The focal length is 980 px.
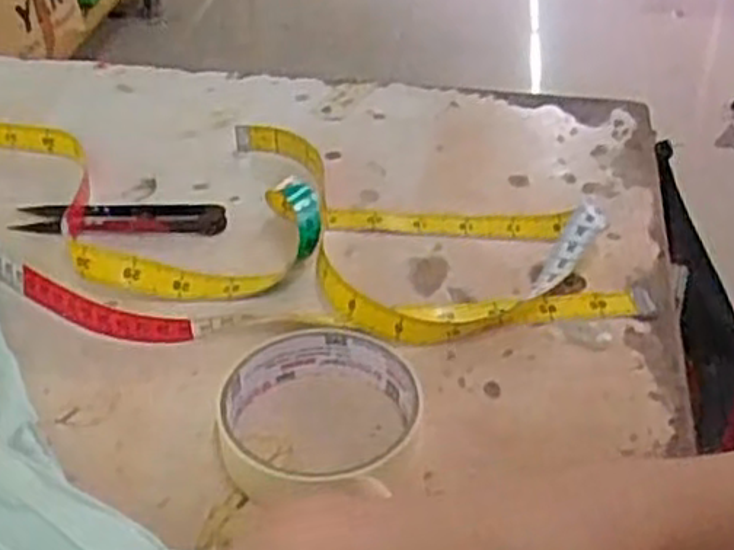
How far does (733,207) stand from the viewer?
2093mm

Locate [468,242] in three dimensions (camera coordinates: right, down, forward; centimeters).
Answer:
(5.4, -1.8, 52.9)

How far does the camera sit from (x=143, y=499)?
1.316 feet

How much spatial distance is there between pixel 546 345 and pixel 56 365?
22.8cm

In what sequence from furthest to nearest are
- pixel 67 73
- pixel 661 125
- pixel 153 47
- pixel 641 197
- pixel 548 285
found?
pixel 153 47 → pixel 661 125 → pixel 67 73 → pixel 641 197 → pixel 548 285

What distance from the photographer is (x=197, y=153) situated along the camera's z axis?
596 millimetres

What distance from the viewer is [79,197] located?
1.827 ft

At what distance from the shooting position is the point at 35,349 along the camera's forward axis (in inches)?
18.07

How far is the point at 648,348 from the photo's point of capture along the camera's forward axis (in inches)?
18.29

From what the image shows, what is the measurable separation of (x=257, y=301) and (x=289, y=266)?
3.0 centimetres

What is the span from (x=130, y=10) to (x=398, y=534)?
94.04 inches

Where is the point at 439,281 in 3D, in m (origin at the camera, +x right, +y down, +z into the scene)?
(0.037, 0.003, 0.503)

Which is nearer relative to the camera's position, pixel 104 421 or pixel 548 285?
pixel 104 421

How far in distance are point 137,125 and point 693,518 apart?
451 millimetres

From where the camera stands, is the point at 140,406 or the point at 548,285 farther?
the point at 548,285

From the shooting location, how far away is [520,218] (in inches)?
21.25

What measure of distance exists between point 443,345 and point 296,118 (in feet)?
0.745

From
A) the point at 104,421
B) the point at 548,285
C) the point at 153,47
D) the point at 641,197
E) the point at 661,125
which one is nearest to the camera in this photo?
the point at 104,421

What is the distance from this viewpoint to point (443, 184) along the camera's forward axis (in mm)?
568

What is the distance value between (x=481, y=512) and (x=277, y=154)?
374mm

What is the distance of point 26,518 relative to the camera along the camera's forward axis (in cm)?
35.1

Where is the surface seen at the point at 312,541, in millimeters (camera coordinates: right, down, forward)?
(-13, 61, 230)

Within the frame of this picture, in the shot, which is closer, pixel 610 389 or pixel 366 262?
pixel 610 389
